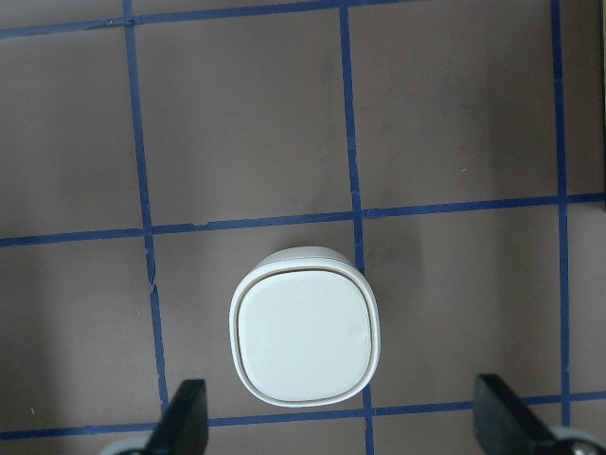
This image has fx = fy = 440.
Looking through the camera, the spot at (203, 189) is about 50.7 cm away.
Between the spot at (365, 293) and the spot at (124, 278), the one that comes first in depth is the spot at (365, 293).
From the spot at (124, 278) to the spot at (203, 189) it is 14.2 cm.
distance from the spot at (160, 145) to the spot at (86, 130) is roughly 8.5 cm
